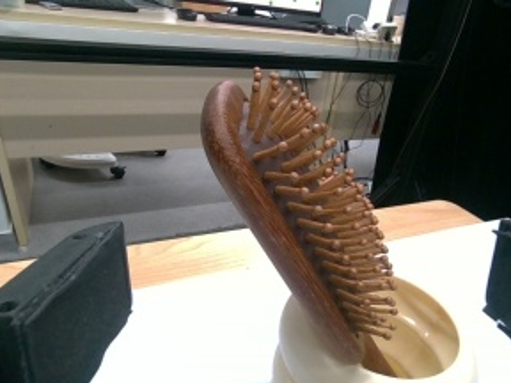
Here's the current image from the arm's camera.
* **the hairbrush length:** 11.5 centimetres.
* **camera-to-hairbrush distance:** 12.7 centimetres.
